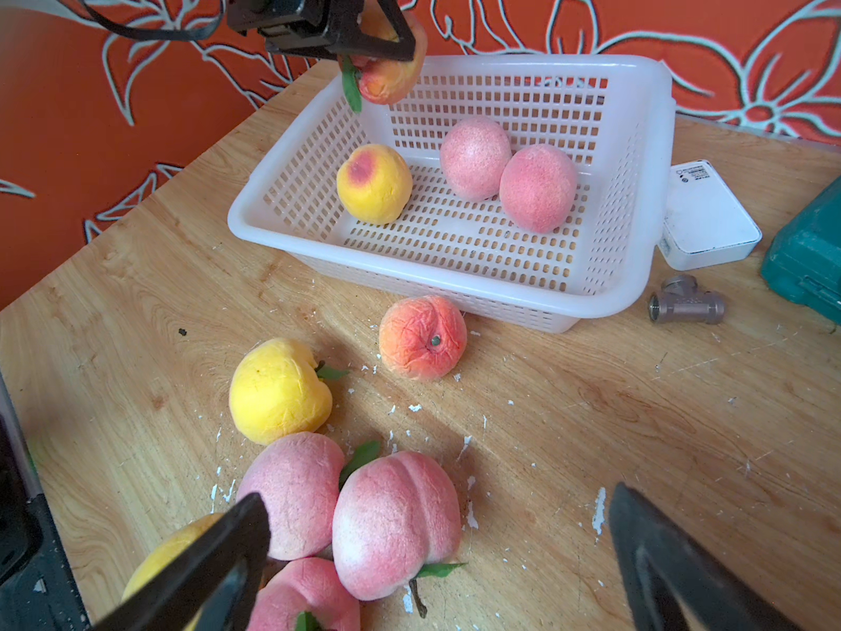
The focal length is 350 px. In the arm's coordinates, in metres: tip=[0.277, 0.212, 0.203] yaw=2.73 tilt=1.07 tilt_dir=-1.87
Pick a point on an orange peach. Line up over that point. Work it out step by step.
Orange peach: at (390, 82)
Where the gripper would land: (491, 545)
Error right in the picture ≈ -0.053 m
Error up in the picture ≈ 0.302 m
Picture right, in the arm's axes = (cos(yaw), sin(yaw)) = (cos(2.73), sin(2.73)) = (-0.916, 0.400)
Picture up, in the arm's axes = (-sin(yaw), cos(yaw)) = (-0.400, -0.916)
Move = error right · picture right + error up · picture up = -0.053 · (-0.916, 0.400) + 0.302 · (-0.400, -0.916) = (-0.072, -0.298) m
Goal = tip + move = (0.277, 0.212) + (-0.072, -0.298) = (0.205, -0.086) m
Length of the move = √((-0.072)² + (-0.298)²) = 0.307 m
Lined up before the move (within 0.02 m)? 0.307 ≥ 0.02, so no
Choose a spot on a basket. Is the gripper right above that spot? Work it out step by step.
Basket: at (426, 270)
Where the gripper would land: (491, 545)
Error right in the picture ≈ -0.028 m
Error up in the picture ≈ 0.146 m
Picture right, in the arm's axes = (cos(yaw), sin(yaw)) = (cos(2.73), sin(2.73)) = (-0.916, 0.400)
Picture up, in the arm's axes = (-sin(yaw), cos(yaw)) = (-0.400, -0.916)
Move = error right · picture right + error up · picture up = -0.028 · (-0.916, 0.400) + 0.146 · (-0.400, -0.916) = (-0.033, -0.145) m
Goal = tip + move = (0.277, 0.212) + (-0.033, -0.145) = (0.244, 0.067) m
Length of the move = √((-0.033)² + (-0.145)²) = 0.149 m
Lined up (within 0.02 m)? 0.149 ≥ 0.02, so no
